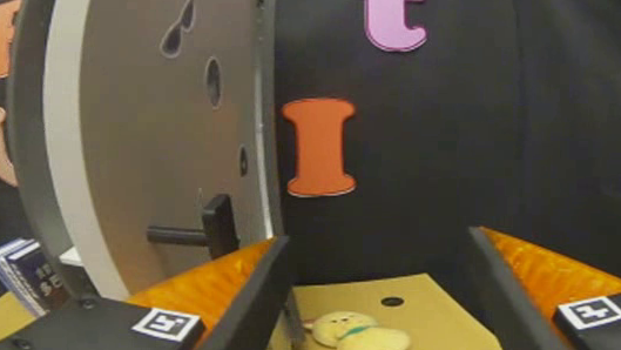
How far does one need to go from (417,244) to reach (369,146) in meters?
0.337

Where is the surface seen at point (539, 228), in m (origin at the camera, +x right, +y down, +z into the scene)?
(0.631, 0.201, 0.946)

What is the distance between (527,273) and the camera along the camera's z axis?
0.367 feet

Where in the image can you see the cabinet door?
(139, 58)

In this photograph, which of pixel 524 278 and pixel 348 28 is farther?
pixel 348 28

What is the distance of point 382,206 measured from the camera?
3.128 ft

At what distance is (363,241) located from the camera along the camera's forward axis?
978mm

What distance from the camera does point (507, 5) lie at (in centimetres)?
85.0

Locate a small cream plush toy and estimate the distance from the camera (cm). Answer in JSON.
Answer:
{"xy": [363, 341], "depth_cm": 64.2}

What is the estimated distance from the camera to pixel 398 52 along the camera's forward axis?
86.2cm

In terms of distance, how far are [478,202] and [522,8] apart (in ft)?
2.109

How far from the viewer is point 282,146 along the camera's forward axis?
90.9 centimetres

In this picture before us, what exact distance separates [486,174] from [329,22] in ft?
1.986

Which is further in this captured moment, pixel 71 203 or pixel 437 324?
pixel 437 324

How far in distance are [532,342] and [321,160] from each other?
32.94 inches

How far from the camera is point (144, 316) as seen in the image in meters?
0.094

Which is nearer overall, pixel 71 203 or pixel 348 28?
pixel 71 203

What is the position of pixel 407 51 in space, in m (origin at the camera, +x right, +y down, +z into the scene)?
(0.233, -0.341, 0.863)

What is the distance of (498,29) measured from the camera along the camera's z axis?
2.831ft
